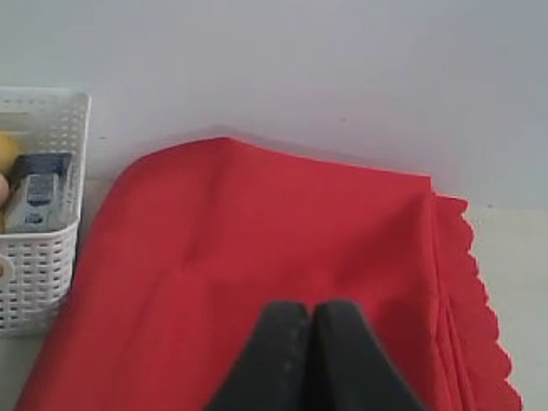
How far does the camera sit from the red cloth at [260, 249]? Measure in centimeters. approximately 65.5 cm
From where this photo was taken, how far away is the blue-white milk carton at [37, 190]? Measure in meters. approximately 0.641 m
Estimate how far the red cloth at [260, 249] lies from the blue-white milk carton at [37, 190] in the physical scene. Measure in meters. approximately 0.176 m
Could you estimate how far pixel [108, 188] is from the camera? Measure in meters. approximately 0.747 m
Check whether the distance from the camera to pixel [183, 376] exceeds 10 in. yes
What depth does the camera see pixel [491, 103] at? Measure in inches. approximately 27.7 in
